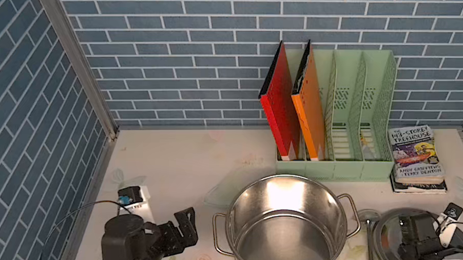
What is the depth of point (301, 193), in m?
0.829
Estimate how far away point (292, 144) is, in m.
1.067
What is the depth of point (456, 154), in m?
1.189
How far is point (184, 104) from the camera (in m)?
1.192
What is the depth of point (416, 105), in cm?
120.5
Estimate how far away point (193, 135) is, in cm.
121.8
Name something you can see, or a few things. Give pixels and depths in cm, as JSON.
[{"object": "dark book underneath", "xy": [441, 185], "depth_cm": 106.7}, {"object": "red file folder", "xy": [276, 95], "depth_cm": 90.2}, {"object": "treehouse paperback book", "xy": [416, 161], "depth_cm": 108.7}, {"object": "orange file folder", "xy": [305, 93], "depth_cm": 90.5}]
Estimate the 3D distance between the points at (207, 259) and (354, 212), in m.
0.385
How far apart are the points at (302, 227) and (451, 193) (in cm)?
45.2
